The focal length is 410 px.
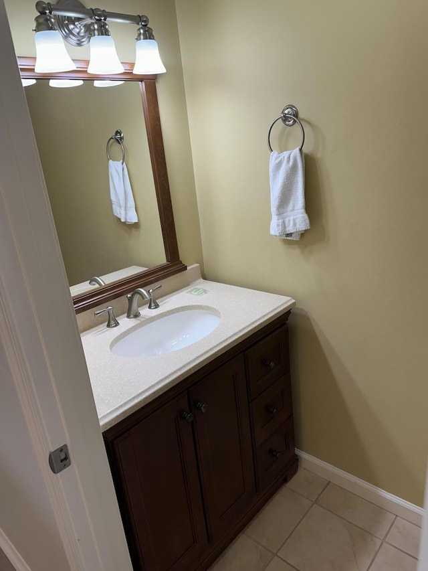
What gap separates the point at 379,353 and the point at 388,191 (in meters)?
0.63

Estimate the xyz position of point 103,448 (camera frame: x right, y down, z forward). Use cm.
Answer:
(-25, 37, 94)

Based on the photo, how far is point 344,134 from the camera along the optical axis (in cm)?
146

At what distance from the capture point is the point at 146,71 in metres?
1.58

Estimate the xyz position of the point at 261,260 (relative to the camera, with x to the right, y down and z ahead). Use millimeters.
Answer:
(216, -112, 1862)

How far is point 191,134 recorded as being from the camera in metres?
1.91

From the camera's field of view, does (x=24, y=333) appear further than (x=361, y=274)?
No

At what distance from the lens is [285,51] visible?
151cm

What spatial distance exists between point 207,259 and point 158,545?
48.9 inches

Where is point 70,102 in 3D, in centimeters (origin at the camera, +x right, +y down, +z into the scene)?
(-53, -68, 153)

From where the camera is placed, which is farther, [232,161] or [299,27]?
[232,161]

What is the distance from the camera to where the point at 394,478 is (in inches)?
68.6

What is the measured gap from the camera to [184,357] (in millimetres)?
1361

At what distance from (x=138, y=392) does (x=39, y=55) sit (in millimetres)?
1127

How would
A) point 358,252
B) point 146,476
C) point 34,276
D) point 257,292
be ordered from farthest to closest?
point 257,292 → point 358,252 → point 146,476 → point 34,276

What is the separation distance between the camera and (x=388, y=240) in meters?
1.46

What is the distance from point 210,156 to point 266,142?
1.01 feet

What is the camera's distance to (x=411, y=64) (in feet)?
4.13

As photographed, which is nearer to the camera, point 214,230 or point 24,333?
point 24,333

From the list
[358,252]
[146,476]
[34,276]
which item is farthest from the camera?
[358,252]

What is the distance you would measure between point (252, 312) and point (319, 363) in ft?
1.40

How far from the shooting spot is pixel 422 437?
1.60m

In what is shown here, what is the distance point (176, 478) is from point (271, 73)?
4.92 ft
